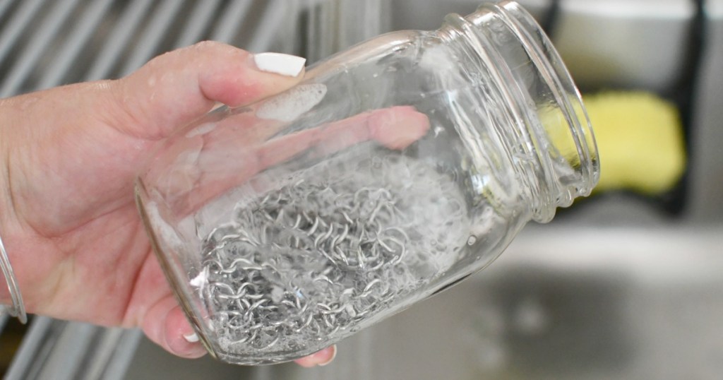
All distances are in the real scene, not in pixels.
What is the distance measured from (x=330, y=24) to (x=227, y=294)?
41 centimetres

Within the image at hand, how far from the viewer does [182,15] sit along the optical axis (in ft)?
1.90

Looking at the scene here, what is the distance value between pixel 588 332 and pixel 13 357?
55 centimetres

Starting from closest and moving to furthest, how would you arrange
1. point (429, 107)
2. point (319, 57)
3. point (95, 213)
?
point (429, 107), point (95, 213), point (319, 57)

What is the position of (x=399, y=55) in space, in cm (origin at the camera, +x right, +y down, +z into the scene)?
(2, -7, 34)

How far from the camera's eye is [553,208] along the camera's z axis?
1.07 ft

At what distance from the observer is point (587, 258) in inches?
30.6

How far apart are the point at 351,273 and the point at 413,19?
1.53ft

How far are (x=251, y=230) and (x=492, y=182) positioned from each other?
114mm

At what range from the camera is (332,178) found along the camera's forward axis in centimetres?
32

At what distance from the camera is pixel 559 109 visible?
0.31 metres

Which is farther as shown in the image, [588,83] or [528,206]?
[588,83]

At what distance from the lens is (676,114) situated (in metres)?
0.75

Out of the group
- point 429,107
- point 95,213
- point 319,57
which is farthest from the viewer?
point 319,57

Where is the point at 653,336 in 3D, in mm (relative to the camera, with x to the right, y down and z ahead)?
(311, 156, 727)

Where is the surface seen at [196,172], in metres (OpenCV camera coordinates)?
(-0.08, -0.01, 0.33)

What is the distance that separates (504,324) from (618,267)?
15 cm

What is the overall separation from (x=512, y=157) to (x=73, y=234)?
0.28 meters

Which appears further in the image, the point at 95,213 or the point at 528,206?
the point at 95,213

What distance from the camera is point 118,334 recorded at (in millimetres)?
457

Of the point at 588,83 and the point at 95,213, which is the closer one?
the point at 95,213

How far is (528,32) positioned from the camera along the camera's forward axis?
0.32 metres

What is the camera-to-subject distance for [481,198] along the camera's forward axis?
321 millimetres
